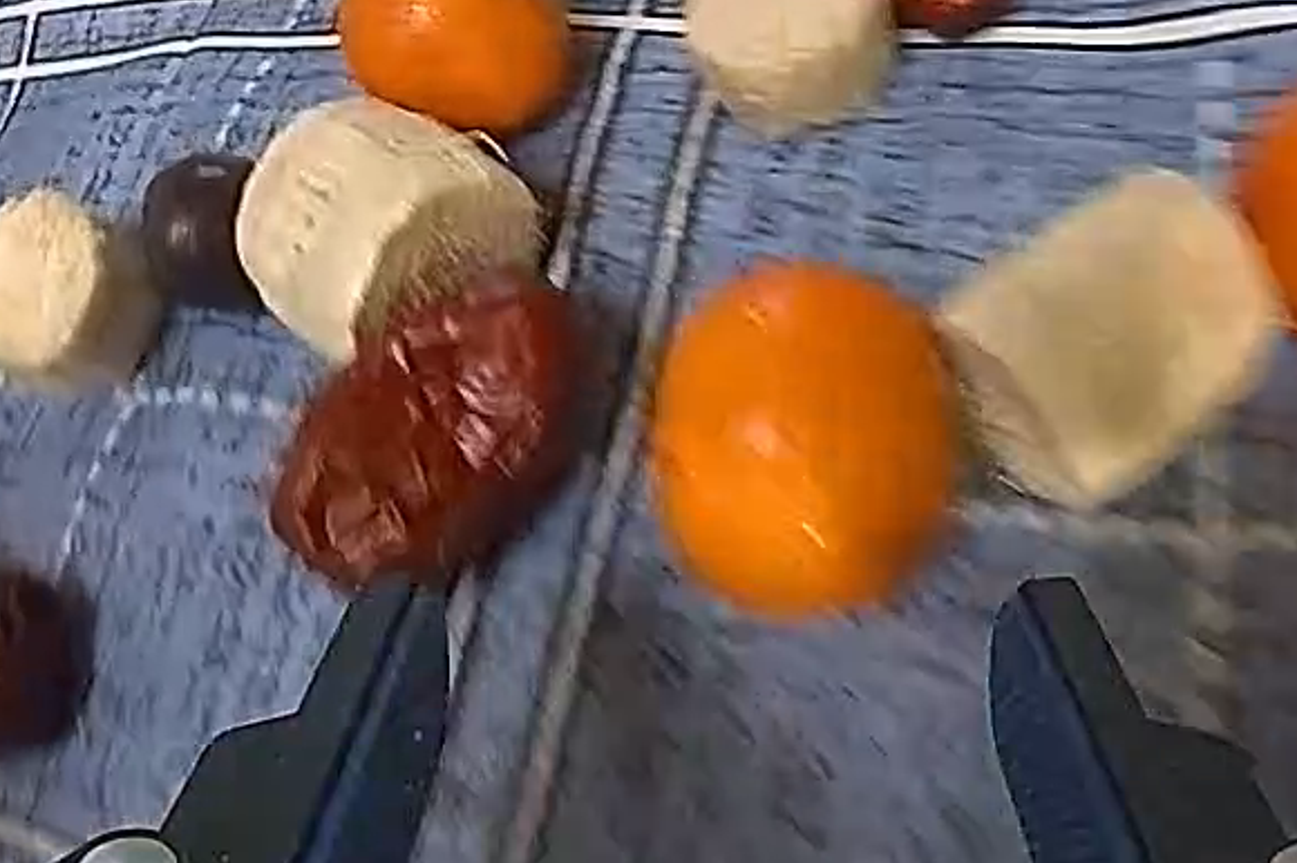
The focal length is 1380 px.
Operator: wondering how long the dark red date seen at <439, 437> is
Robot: 43 mm
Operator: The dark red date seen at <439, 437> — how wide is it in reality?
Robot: 28 mm
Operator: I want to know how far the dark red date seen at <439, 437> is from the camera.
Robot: 153 mm
